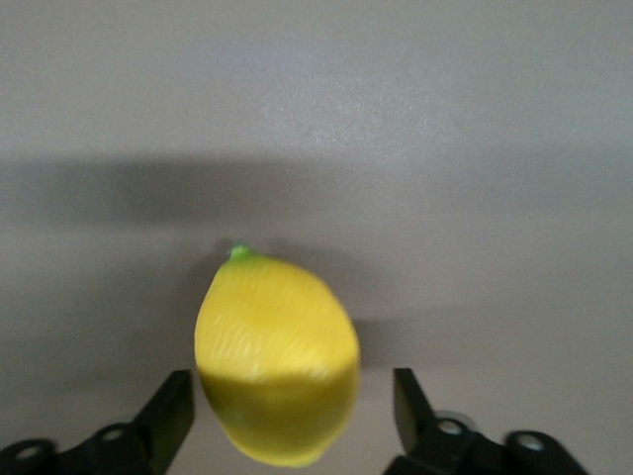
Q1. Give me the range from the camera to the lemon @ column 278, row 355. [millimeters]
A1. 127 mm

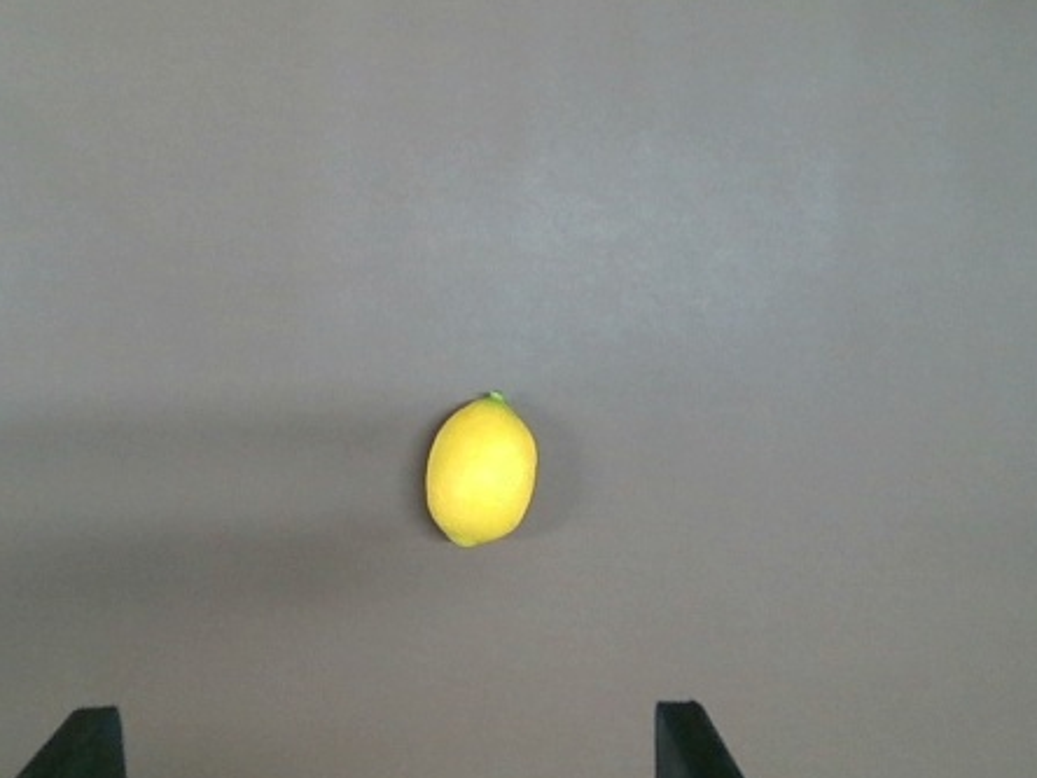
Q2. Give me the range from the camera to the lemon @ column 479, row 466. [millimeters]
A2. 515 mm

